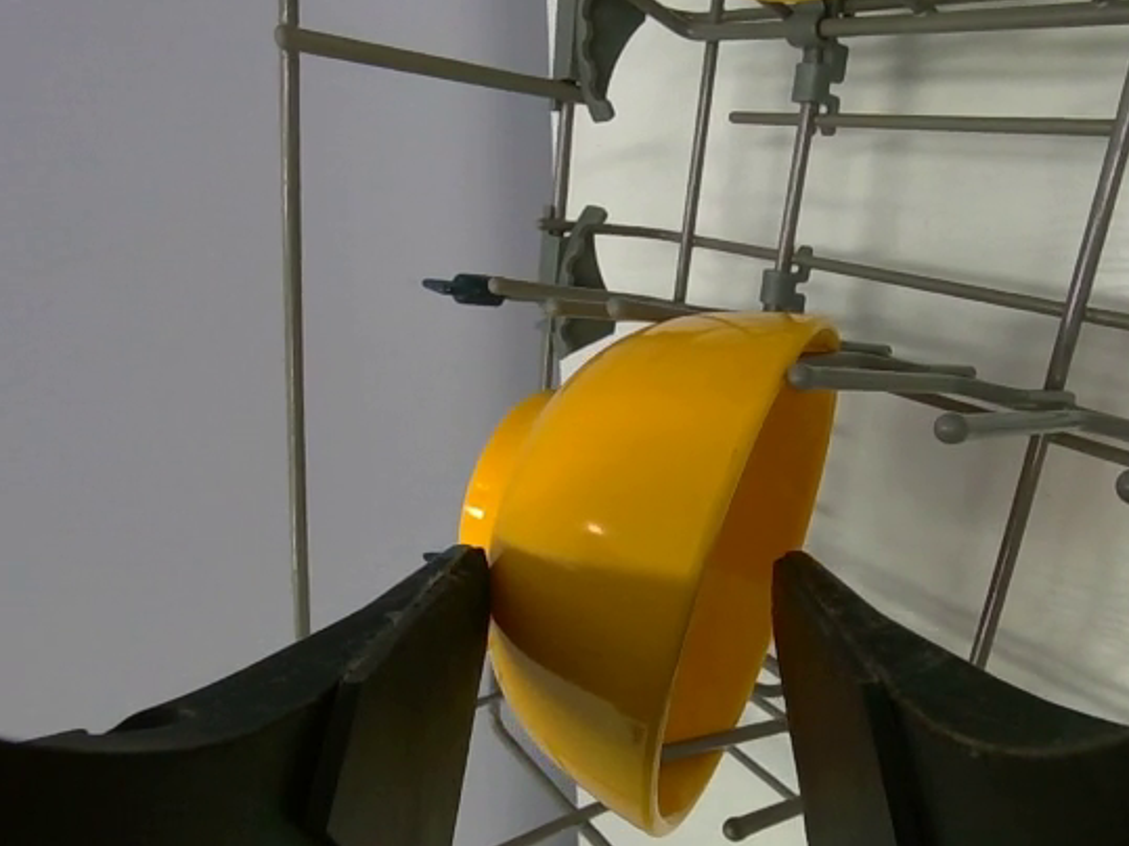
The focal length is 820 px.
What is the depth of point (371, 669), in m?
0.089
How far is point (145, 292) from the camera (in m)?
0.323
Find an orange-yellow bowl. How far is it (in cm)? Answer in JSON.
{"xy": [650, 486], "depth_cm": 12.8}
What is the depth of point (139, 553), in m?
0.337
